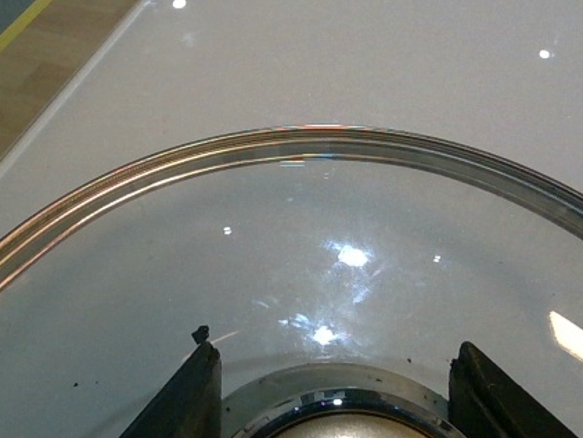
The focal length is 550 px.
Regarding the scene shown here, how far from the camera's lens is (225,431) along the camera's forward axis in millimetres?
83

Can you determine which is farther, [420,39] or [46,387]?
[420,39]

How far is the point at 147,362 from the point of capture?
0.596ft

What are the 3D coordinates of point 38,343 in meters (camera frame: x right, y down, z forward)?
(-0.083, 0.041, 0.178)

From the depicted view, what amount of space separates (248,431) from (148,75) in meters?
0.261

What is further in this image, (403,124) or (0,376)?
(403,124)

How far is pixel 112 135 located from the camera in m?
0.277

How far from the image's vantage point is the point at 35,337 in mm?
178

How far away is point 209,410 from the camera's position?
0.082 meters

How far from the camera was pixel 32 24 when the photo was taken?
166.8cm

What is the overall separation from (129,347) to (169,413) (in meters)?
0.115

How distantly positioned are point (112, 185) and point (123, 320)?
49 millimetres

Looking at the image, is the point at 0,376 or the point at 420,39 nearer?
the point at 0,376

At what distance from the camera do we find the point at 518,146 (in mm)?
263

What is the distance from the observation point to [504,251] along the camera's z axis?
20.3 cm

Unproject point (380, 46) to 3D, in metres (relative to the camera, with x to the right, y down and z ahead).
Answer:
(0.049, -0.096, 0.313)

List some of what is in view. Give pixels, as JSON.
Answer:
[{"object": "glass pot lid", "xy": [299, 264]}]

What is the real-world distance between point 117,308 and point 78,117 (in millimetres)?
138
